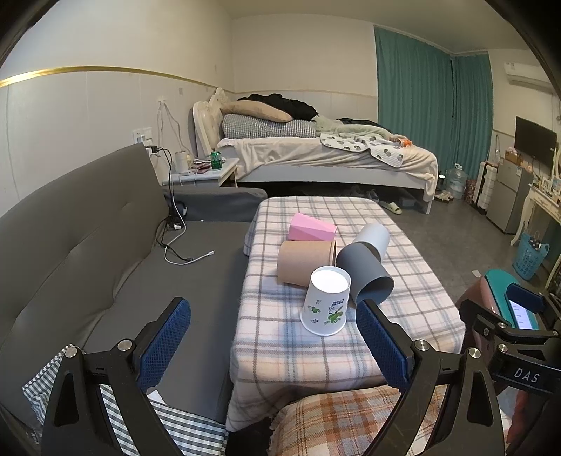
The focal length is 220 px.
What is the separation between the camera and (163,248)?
33.04 inches

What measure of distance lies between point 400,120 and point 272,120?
2358 mm

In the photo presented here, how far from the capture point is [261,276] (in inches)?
15.66

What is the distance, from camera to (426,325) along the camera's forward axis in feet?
0.878

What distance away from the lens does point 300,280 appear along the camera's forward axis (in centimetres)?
33.7

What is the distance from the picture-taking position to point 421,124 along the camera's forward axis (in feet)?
8.201

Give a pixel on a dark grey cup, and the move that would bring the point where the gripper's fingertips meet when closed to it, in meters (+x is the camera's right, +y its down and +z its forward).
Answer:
(366, 277), offset (0.140, 0.020, 0.163)

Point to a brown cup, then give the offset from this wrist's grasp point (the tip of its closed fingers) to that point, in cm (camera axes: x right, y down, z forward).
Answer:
(305, 261), offset (5.1, -0.2, 19.6)

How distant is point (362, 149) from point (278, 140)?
0.674m

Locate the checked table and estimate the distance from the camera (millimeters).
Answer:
(316,351), 263 millimeters

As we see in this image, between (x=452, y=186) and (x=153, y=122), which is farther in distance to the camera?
(x=452, y=186)

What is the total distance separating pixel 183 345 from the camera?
480 mm

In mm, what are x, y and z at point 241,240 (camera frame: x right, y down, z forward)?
(-128, 2, 879)

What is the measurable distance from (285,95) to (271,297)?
3.034 metres

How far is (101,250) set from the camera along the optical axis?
57.1cm

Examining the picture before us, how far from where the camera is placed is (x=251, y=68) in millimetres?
2318

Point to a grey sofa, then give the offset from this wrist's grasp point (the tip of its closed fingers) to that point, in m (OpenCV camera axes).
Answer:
(88, 263), offset (-0.589, 0.040, 0.371)

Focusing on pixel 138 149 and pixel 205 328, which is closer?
pixel 205 328

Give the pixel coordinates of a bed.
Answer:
(316, 154)

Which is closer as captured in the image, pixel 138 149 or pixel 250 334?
pixel 250 334

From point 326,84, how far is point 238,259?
289.5 centimetres

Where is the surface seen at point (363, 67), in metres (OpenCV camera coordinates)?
(1.322, -2.490, 2.158)

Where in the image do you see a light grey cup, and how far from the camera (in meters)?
(373, 239), 0.371 meters
